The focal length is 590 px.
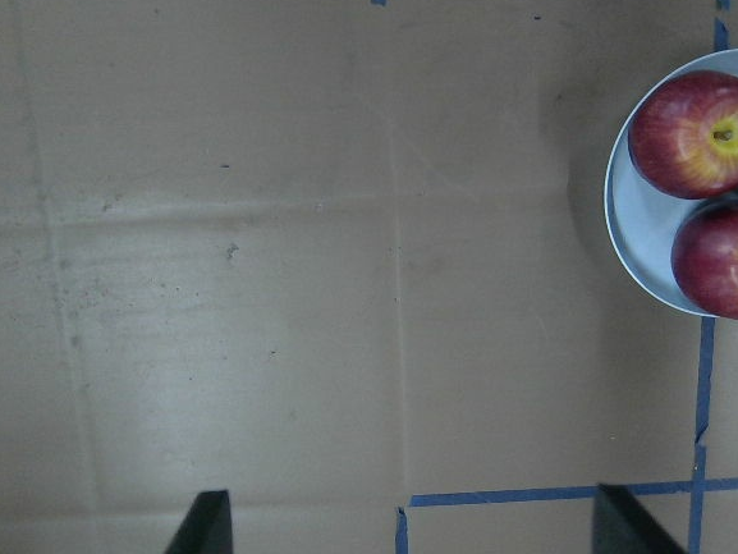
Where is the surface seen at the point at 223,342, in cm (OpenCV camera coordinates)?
(-11.1, 5.0, 44.8)

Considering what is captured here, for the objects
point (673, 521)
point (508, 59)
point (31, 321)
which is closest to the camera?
point (508, 59)

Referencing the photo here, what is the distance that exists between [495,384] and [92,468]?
324mm

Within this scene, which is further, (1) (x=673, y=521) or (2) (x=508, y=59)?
(1) (x=673, y=521)

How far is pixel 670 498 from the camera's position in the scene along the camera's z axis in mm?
473

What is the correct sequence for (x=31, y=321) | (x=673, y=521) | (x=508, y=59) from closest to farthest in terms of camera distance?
(x=508, y=59)
(x=31, y=321)
(x=673, y=521)

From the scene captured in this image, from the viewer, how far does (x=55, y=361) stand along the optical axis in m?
0.450

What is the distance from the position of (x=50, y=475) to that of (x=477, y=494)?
0.340 m

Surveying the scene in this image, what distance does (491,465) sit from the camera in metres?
0.467

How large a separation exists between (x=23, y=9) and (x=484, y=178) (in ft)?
1.120

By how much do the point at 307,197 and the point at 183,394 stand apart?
0.180m

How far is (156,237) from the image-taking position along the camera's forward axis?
17.10 inches

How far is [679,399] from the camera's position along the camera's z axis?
1.504 ft

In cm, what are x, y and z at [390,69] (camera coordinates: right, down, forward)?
(1.5, -14.5, 41.6)

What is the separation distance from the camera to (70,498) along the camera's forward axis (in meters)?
0.469

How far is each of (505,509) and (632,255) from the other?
0.223 m

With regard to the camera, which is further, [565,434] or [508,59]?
[565,434]

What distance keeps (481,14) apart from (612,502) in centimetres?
36.2

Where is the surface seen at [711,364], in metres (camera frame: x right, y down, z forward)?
(0.264, 0.067, 0.454)

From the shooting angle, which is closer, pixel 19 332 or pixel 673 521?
pixel 19 332

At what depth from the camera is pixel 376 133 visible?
0.423 meters

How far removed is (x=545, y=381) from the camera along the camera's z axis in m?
0.455

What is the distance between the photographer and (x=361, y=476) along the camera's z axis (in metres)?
0.467
